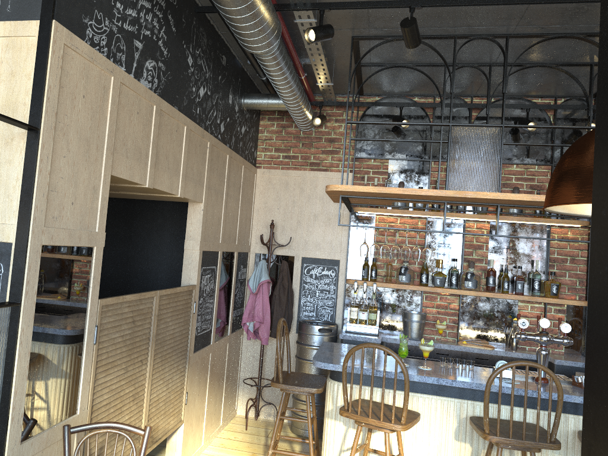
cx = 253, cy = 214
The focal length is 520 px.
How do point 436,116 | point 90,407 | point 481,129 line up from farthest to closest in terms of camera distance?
point 436,116 > point 481,129 > point 90,407

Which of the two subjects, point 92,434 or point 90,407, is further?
point 90,407

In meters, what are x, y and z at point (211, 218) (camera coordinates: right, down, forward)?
(-0.34, 0.03, 4.13)

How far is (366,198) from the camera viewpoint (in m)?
3.77

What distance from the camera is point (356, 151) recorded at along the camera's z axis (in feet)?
17.3

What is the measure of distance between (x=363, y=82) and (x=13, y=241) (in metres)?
3.26

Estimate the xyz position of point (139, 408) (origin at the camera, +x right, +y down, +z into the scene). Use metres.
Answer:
(-0.67, 1.13, 3.06)

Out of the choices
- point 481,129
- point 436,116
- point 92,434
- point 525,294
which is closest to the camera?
point 92,434

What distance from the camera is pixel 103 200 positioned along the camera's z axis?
2.49m

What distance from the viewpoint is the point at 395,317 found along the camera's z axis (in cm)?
504

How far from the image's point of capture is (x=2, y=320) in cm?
193

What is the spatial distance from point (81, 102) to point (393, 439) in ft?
9.31

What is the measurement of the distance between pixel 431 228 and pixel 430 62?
1596mm

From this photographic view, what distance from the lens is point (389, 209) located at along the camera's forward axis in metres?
5.02

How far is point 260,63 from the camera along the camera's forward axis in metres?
3.54

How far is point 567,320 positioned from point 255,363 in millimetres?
2921

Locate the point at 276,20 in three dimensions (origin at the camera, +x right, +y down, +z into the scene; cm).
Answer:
(13, -113, 306)

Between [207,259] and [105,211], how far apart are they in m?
1.66

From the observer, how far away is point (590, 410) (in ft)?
1.13

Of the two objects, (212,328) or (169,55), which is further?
(212,328)

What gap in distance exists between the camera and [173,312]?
3477mm

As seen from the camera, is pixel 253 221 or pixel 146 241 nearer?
pixel 146 241

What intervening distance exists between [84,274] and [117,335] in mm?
506
